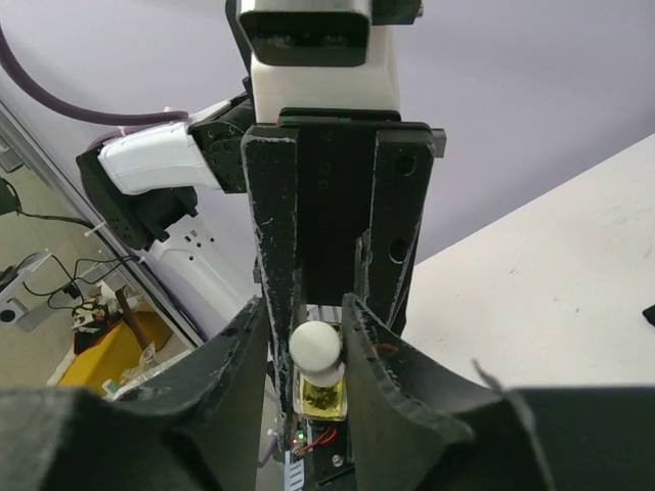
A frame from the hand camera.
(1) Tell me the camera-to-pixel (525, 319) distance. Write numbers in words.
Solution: Fifty-seven centimetres
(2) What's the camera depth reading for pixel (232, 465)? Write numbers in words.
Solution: Seven centimetres
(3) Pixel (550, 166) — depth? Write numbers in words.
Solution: Eighty-two centimetres
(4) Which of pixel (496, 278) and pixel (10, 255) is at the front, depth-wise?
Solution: Pixel (496, 278)
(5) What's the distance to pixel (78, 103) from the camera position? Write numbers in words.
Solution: Seventy-two centimetres
